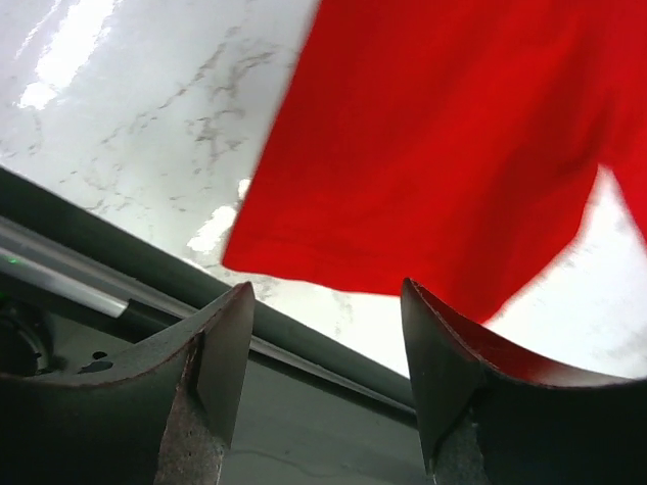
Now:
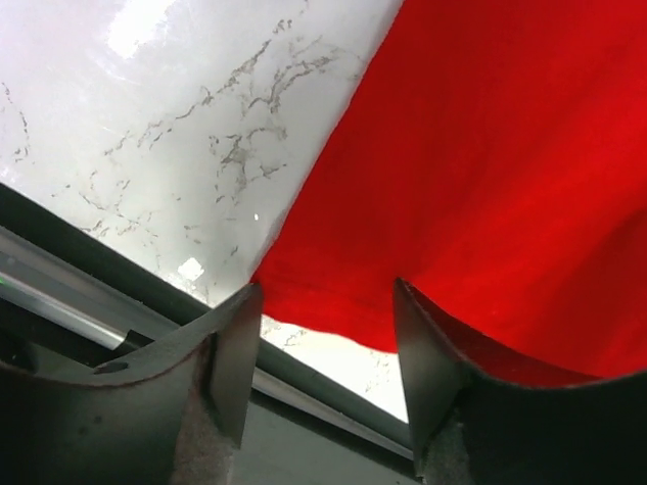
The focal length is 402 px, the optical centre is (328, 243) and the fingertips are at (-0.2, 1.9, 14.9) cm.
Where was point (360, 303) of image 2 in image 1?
[320, 250]
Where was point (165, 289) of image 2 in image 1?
[157, 257]
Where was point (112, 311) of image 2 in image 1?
[115, 285]
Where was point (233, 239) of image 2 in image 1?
[211, 204]
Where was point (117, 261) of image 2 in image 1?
[114, 241]
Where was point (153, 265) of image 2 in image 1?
[147, 235]
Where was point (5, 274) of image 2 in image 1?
[19, 255]
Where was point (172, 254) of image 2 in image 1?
[162, 223]
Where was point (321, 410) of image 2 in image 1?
[303, 364]
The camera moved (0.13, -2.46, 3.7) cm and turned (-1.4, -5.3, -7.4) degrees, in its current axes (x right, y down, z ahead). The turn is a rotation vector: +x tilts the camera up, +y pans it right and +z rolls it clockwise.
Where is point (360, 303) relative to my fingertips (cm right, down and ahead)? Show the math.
Same point in image 1: (320, 250)
Lens distortion: small
Corrected for the turn = (320, 250) rotated by (1.4, 5.3, 7.4) degrees = (357, 242)
Disparity in y = 242 - 303 = -61 px
Pixels from centre = 242 - 243 = -1 px
Depth = (focal length * move down - pixels from centre * move ahead) / disparity = (402 * (-2.46) - (-1) * 3.7) / (-61) = (-988.92 - (-3.7)) / (-61) = -985.22 / (-61) = 16.2 cm
Right of the camera = (x - centre x) * depth / focal length = (360 - 328) * 16.2 / 402 = 1.3 cm
Down from the camera = (y - centre y) * depth / focal length = (303 - 243) * 16.2 / 402 = 2.4 cm
Offset = (right, down, depth) - fingertips = (1.3, 2.4, 16.2) - (-0.2, 1.9, 14.9) = (1.5, 0.5, 1.3) cm
Between the fingers? maybe
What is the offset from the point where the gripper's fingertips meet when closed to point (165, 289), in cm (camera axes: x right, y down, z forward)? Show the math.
Same point in image 1: (157, 257)
Lens distortion: small
Corrected for the turn = (157, 257) rotated by (1.4, 5.3, 7.4) degrees = (200, 228)
Disparity in y = 228 - 289 = -61 px
Pixels from centre = 228 - 243 = -15 px
Depth = (focal length * move down - pixels from centre * move ahead) / disparity = (402 * (-2.46) - (-15) * 3.7) / (-61) = (-988.92 - (-55.5)) / (-61) = -933.42 / (-61) = 15.3 cm
Right of the camera = (x - centre x) * depth / focal length = (165 - 328) * 15.3 / 402 = -6.2 cm
Down from the camera = (y - centre y) * depth / focal length = (289 - 243) * 15.3 / 402 = 1.8 cm
Offset = (right, down, depth) - fingertips = (-6.2, 1.8, 15.3) - (-0.2, 1.9, 14.9) = (-6.0, -0.1, 0.4) cm
Between the fingers? no
